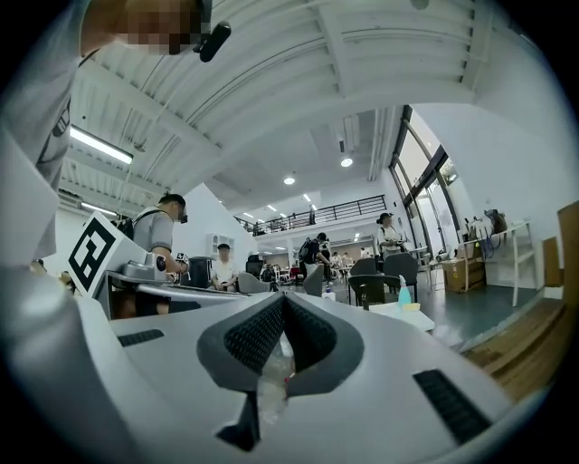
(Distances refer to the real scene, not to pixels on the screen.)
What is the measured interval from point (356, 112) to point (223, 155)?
179.9 cm

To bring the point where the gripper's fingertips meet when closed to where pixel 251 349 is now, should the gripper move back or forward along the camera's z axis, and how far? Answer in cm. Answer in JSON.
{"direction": "back", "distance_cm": 4.4}

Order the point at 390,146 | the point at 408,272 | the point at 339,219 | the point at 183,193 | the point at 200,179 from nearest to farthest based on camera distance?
the point at 408,272
the point at 200,179
the point at 183,193
the point at 390,146
the point at 339,219

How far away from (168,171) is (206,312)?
3.05m

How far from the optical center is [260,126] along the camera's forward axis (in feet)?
4.82

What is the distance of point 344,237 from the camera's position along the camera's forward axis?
6.42 metres

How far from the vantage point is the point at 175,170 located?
1952 millimetres

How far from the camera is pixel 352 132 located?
405.9 centimetres

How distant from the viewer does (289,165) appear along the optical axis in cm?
583.7

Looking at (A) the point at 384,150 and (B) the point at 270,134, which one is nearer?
(B) the point at 270,134

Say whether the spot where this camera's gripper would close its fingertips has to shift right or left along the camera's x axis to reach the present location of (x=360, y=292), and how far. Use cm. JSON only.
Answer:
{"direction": "right", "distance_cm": 66.6}

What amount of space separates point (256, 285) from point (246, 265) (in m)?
1.70

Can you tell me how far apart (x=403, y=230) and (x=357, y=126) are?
4129 millimetres

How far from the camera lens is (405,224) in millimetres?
4297

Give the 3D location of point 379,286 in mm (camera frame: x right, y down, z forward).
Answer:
(749, 489, 960)

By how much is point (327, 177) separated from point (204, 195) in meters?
5.35

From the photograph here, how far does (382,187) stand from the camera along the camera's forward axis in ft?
18.40

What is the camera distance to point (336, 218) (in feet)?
20.69

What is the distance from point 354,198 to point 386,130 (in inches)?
130.11

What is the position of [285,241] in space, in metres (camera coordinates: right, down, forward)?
(-0.170, 0.704, 6.912)

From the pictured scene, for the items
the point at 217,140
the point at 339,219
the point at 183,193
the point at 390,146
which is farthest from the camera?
the point at 339,219

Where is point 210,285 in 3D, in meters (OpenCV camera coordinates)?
(-1.310, 0.974, 2.011)

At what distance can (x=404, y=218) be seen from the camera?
434.5 cm

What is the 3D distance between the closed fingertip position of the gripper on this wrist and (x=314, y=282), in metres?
1.28

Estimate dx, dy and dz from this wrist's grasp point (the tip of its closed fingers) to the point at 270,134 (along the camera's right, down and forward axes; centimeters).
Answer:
(-20.8, -117.8, 136.2)

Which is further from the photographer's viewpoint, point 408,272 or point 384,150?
point 384,150

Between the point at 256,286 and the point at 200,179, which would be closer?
the point at 256,286
